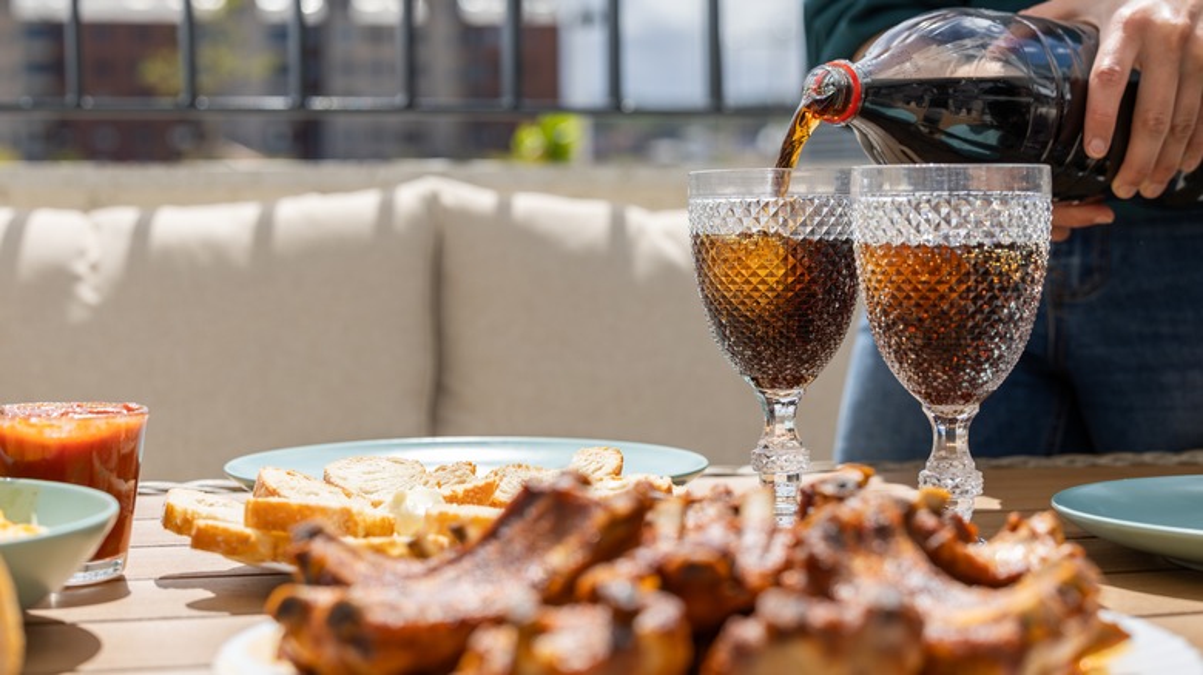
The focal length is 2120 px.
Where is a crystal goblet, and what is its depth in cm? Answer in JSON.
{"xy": [950, 288], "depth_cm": 101.0}
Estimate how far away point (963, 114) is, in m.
1.195
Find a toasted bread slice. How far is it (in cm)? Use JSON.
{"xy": [316, 512], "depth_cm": 96.0}
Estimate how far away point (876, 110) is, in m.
1.186
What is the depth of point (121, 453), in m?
1.016
